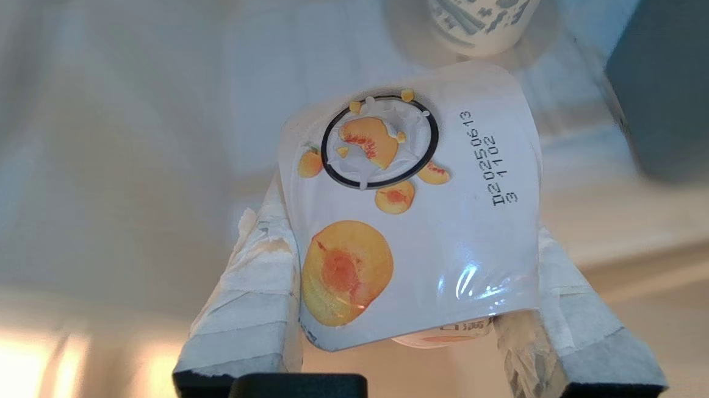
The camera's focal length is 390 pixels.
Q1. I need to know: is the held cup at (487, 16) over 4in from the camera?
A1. yes

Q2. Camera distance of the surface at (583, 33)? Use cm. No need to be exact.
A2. 21cm

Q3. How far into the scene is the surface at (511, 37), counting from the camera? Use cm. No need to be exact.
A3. 20cm

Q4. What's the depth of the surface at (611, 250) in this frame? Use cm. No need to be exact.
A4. 18cm

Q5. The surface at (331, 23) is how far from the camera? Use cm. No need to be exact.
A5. 24cm

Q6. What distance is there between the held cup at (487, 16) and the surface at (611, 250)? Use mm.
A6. 122mm

